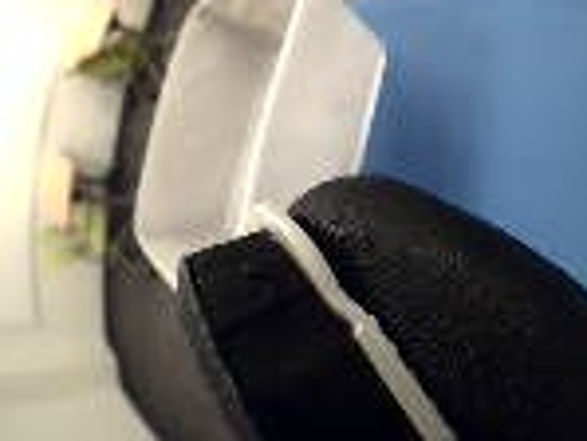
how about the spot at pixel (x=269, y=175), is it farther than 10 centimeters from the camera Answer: yes
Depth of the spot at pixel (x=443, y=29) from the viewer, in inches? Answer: Depth: 11.0 inches.
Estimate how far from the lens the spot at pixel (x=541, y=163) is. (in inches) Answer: That's 9.3 inches.
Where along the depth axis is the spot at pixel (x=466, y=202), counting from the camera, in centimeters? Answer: Looks like 28.5 centimeters.
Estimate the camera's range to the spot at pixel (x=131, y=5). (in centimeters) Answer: Depth: 186.5 centimeters.
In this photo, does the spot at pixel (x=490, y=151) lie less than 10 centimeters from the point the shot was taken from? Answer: no
